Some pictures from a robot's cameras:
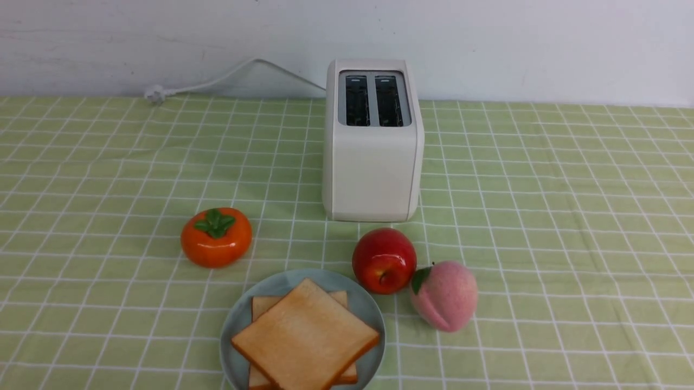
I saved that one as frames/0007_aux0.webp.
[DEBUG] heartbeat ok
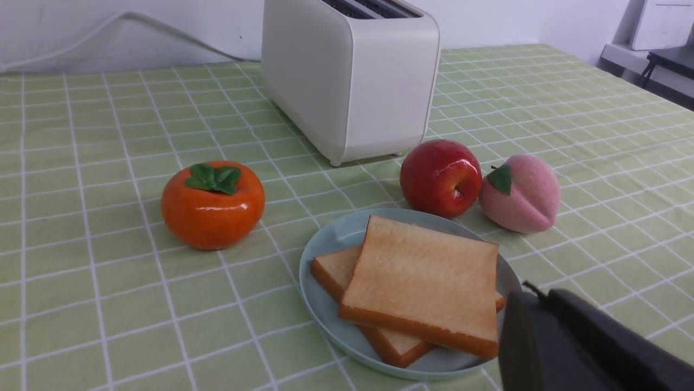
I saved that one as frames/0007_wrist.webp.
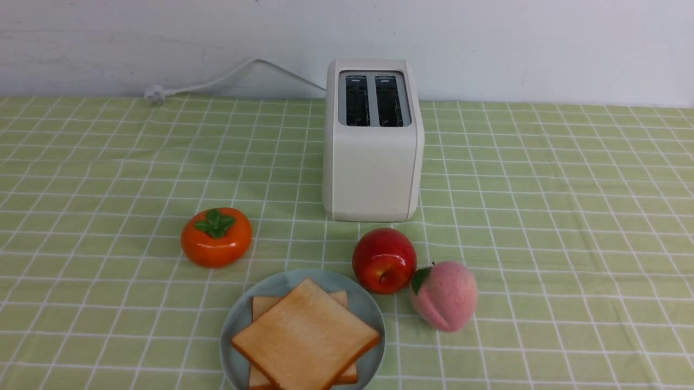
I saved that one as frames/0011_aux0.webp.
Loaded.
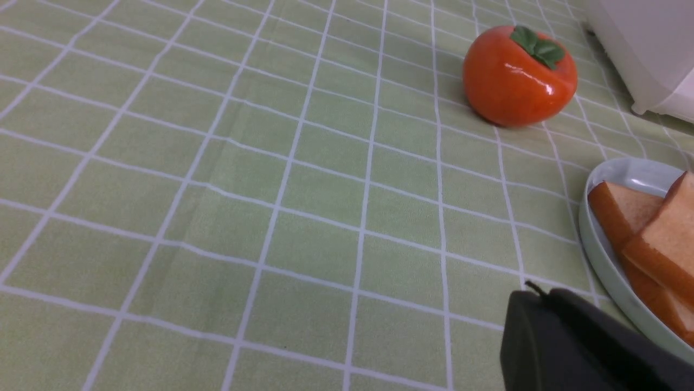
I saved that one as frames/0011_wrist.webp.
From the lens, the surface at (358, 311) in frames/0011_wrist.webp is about 222 mm away.
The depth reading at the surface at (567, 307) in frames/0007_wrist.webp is 103 mm.
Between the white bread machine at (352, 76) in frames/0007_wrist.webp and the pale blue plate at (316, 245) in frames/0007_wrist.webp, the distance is 167 mm.
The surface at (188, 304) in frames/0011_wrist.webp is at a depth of 198 mm.
